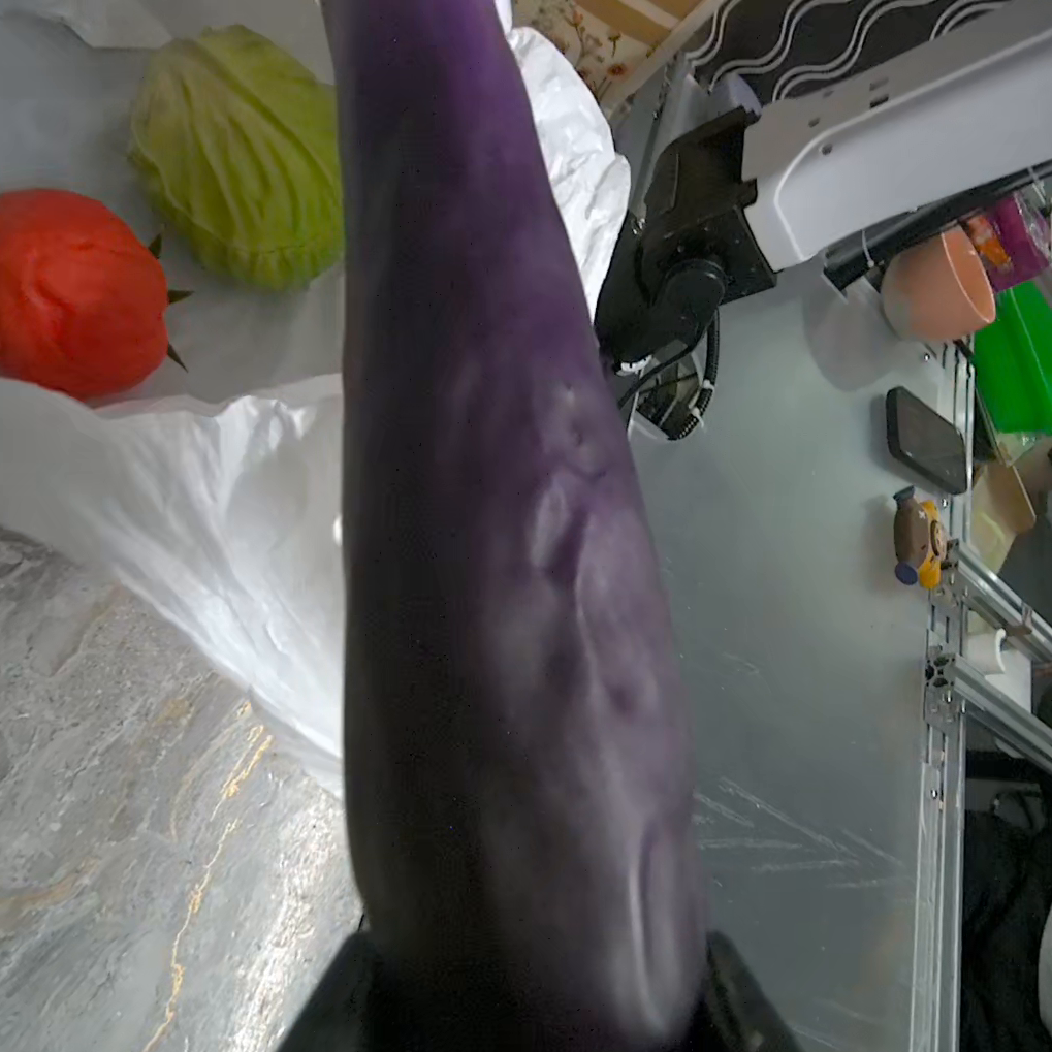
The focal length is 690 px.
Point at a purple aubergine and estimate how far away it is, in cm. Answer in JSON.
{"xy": [519, 780], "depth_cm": 7.5}
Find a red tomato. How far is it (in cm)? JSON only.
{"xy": [65, 277], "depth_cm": 24.5}
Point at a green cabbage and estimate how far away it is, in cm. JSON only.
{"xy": [230, 114], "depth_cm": 28.9}
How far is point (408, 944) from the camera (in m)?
0.077
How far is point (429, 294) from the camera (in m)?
0.091
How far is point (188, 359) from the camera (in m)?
0.335
